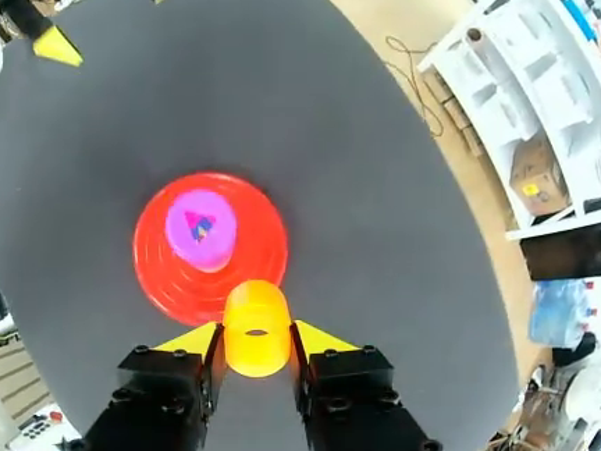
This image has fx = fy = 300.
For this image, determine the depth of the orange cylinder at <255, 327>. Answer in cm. Roughly 9.5cm.
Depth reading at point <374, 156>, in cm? Roughly 39.3cm.
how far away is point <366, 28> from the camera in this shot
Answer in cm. Roughly 138.0cm.
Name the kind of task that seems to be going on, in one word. Stacking
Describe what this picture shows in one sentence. A black gripper with yellow fingertips holds an orange-yellow cup-like object over a dark table, next to a red plate with a purple cup-like object on it.
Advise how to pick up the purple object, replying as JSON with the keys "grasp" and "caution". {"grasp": "Close the fingers gently on opposite sides of the purple object and lift straight up", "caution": "Free the gripper first and avoid knocking the red plate beneath it"}
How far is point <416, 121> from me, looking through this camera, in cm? Roughly 42.5cm.
